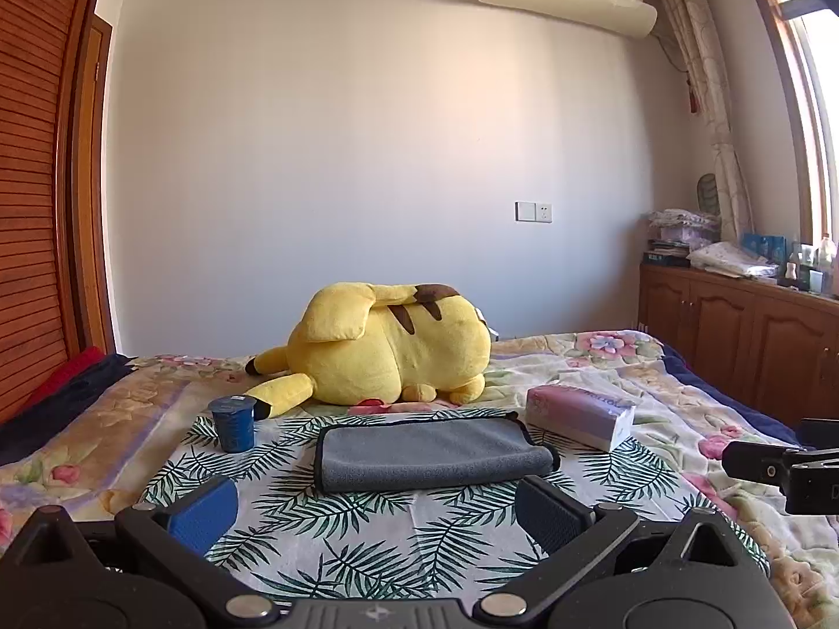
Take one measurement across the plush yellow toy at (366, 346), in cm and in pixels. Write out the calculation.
Physical size: about 20.4 cm
Edge pixels: (363, 283), (370, 397)
Size in pixels = sqrt((370 - 363)^2 + (397 - 283)^2) = 114 px
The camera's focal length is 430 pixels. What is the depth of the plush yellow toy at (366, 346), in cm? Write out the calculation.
Distance from the camera = focal length * physical size / size in pixels = 430 * 20.4 / 114 = 76.9 cm
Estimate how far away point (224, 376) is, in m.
0.91
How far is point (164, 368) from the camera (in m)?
0.88
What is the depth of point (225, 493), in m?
0.13
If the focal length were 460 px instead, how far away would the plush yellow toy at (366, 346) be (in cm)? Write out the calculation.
Distance from the camera = focal length * physical size / size in pixels = 460 * 20.4 / 114 = 82.3 cm
